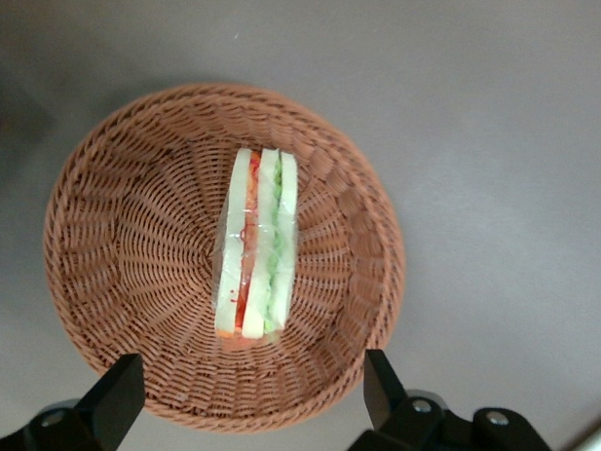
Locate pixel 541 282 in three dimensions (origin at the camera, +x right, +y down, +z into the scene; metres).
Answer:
(0.220, 0.052, 0.339)

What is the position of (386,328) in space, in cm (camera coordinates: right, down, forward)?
(6.8, 8.2, 29.8)

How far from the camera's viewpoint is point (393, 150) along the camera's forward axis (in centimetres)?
32.4

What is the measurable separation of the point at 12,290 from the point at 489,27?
0.498 meters

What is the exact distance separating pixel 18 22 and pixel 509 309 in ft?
1.639

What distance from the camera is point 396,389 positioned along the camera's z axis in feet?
0.379

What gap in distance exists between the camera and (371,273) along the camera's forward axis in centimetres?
30.7

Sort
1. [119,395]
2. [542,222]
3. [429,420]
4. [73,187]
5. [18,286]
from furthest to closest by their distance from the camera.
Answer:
[18,286] → [542,222] → [73,187] → [119,395] → [429,420]

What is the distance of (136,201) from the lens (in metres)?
0.336

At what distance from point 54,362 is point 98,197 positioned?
0.200m

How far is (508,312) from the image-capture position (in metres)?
0.347

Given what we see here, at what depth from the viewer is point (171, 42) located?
1.047 ft

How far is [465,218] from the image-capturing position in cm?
33.2

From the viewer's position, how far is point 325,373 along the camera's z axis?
1.066 ft

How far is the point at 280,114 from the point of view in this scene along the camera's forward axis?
0.900 feet

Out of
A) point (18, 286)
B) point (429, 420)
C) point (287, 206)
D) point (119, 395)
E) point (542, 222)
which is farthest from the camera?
point (18, 286)

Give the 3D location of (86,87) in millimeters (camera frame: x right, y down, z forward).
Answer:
(-187, -121, 331)

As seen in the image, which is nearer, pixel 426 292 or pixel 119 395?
pixel 119 395

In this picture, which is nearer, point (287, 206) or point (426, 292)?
point (287, 206)

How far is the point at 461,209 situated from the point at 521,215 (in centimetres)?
5.3

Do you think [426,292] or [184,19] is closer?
[184,19]

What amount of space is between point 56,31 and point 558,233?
0.468 m

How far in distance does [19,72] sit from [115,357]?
26.2 centimetres
